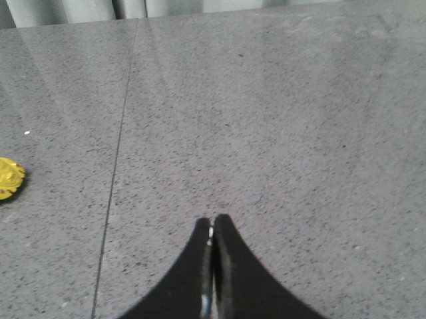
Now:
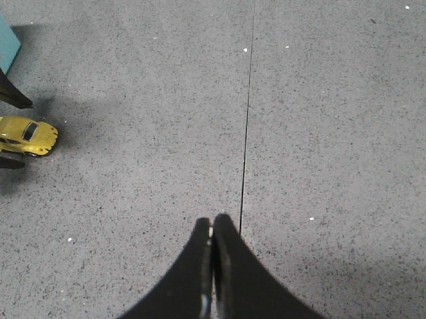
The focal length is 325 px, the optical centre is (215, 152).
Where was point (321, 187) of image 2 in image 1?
[199, 187]
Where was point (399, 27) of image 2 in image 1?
[263, 58]
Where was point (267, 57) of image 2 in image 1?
[144, 85]
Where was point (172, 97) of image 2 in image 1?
[32, 124]
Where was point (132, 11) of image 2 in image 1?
[2, 59]
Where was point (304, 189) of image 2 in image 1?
[181, 191]
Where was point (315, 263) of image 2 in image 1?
hidden
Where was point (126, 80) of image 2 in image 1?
out of view
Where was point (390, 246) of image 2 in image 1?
[276, 232]
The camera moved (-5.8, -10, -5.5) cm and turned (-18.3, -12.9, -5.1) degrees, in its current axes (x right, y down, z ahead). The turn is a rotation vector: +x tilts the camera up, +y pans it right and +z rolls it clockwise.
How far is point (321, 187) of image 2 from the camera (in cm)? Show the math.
Same point in image 1: (199, 187)
Lens distortion: small
Corrected for the turn = (199, 187) rotated by (18.3, 12.9, 5.1) degrees = (275, 83)
Parallax in y = 83 - 187 = -104 px
Pixels from centre = 83 - 152 = -69 px
Depth = (focal length * move down - pixels from centre * move ahead) / parallax = (325 * (-10) - (-69) * (-5.5)) / (-104) = (-3250 - 379.5) / (-104) = -3629.5 / (-104) = 34.9 cm
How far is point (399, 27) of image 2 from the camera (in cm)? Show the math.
Same point in image 1: (263, 58)
Lens distortion: small
Corrected for the turn = (263, 58) rotated by (18.3, 12.9, 5.1) degrees = (374, -74)
Parallax in y = -74 - 27 = -101 px
Pixels from centre = -74 - 152 = -226 px
Depth = (focal length * move down - pixels from centre * move ahead) / parallax = (325 * (-10) - (-226) * (-5.5)) / (-101) = (-3250 - 1243) / (-101) = -4493 / (-101) = 44.5 cm
